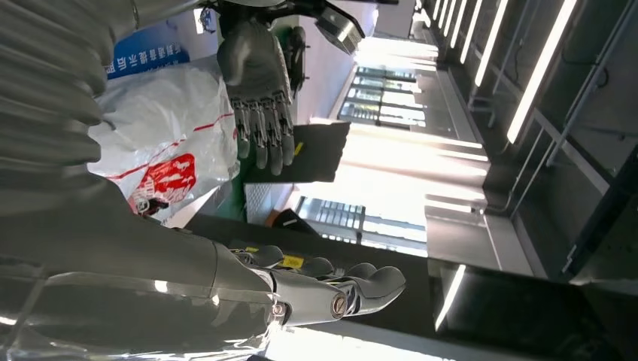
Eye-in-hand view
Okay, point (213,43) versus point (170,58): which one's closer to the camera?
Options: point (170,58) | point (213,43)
point (170,58)
